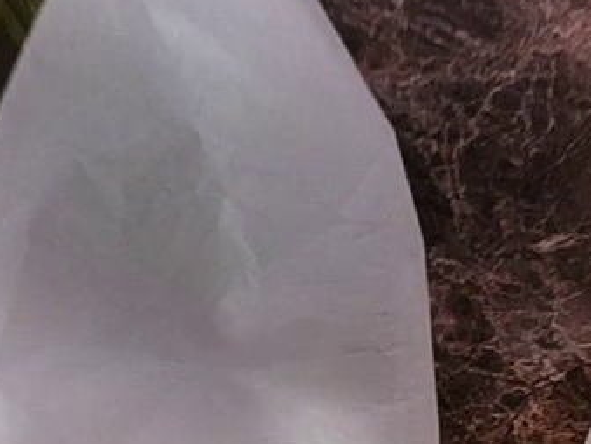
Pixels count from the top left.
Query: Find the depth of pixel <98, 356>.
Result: 96 mm.
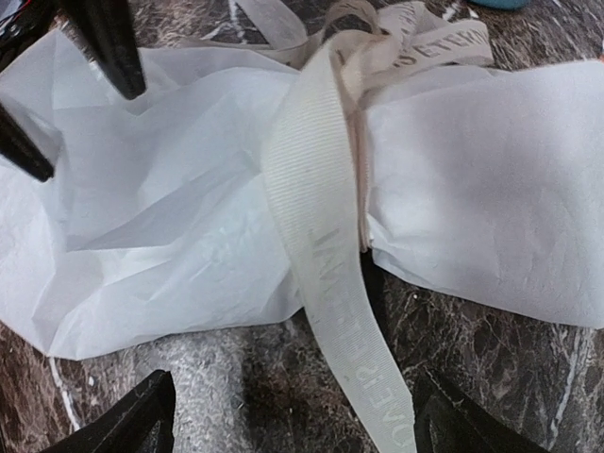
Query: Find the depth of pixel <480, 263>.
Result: 94 mm.
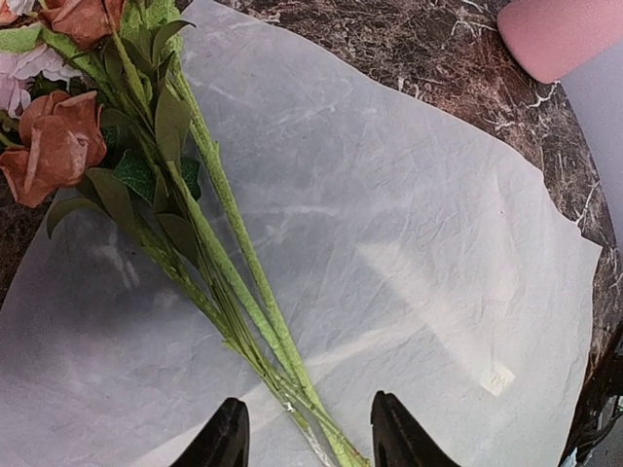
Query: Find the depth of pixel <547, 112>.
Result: 349 mm.
